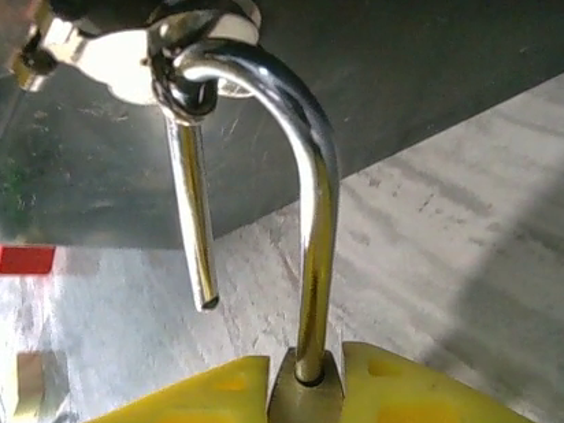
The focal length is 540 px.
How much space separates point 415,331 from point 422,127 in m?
0.039

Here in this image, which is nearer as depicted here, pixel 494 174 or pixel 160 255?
pixel 494 174

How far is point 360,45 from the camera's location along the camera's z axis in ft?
0.256

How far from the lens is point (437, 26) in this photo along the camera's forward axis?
7.4cm

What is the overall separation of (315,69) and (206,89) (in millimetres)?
20

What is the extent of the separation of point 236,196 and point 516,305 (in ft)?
0.227

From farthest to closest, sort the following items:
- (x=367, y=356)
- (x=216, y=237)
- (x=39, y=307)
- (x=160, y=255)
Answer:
(x=39, y=307) > (x=160, y=255) > (x=216, y=237) > (x=367, y=356)

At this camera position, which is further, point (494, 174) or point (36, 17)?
point (494, 174)

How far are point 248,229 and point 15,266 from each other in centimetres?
23.0

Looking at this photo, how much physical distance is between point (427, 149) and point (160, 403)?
0.065 meters

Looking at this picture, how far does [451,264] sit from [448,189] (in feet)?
0.045

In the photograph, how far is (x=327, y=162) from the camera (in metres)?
0.067

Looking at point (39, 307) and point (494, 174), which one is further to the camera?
point (39, 307)

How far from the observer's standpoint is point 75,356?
0.915 ft

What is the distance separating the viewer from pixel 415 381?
0.259 feet

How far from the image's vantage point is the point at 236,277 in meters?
0.158

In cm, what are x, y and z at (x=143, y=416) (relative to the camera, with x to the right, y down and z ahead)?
(-1.8, 2.7, 7.2)

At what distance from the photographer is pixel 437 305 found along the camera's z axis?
100 millimetres

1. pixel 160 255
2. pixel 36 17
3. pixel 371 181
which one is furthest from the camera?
pixel 160 255

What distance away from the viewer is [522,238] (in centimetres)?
8.6

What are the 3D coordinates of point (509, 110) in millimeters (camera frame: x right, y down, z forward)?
(39, -17, 89)

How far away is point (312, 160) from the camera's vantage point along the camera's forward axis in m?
0.067

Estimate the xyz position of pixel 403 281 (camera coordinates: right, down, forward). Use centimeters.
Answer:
(2.4, 1.4, 10.7)
